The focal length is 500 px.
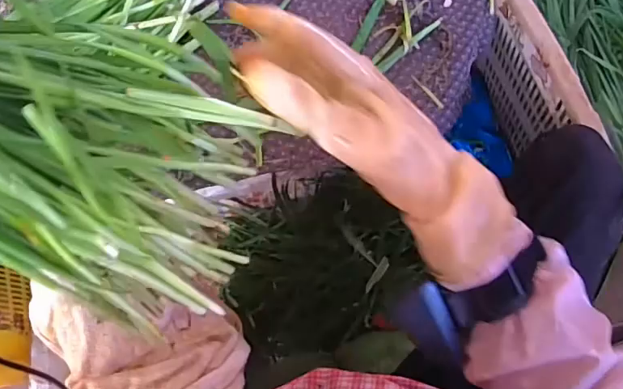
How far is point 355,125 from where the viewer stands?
260 mm

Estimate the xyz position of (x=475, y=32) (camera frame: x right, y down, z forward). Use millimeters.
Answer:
(182, -156, 482)

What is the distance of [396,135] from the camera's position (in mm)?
262

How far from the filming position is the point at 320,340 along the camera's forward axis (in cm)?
67.7

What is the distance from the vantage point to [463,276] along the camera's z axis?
0.27 metres

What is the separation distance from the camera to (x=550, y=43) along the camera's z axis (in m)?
0.48

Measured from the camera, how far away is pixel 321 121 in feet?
0.85

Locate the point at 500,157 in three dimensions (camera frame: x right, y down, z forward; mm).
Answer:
(329, -54, 807)

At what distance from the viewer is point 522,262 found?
27.4cm

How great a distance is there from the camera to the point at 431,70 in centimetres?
47.5

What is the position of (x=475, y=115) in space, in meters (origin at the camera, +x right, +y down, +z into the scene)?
(0.284, -0.122, 0.804)

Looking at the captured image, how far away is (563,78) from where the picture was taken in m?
0.47
